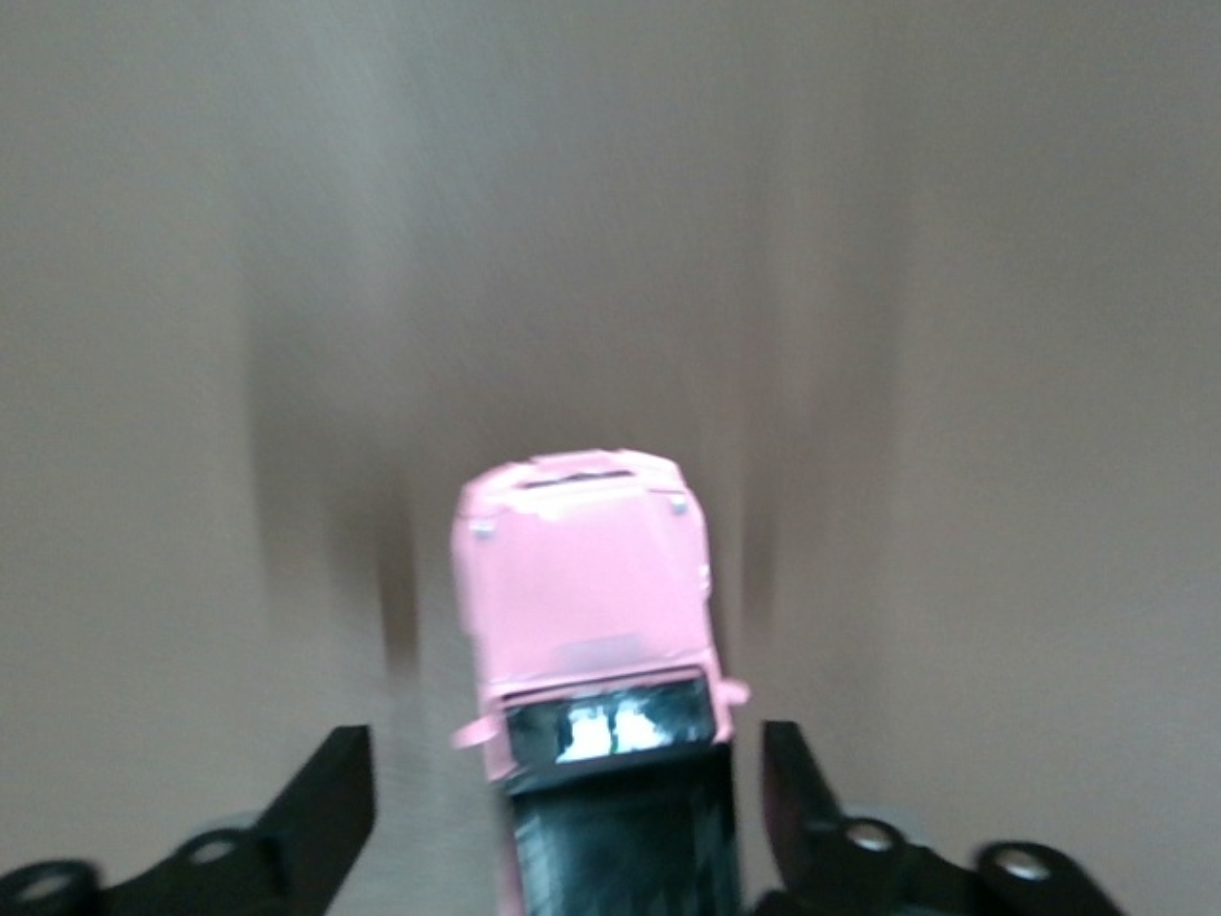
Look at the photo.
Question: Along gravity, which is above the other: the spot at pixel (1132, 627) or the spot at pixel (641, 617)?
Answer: spot at pixel (641, 617)

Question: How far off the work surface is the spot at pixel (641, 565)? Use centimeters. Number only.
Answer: 3.7

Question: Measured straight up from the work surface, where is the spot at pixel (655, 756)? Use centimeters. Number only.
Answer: 4.7

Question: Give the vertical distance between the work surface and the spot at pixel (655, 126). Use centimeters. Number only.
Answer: 0.0

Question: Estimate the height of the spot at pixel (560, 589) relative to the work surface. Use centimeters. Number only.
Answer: 3.7

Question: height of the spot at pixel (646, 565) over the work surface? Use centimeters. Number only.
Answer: 3.7

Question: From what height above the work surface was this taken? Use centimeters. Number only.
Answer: 16.7

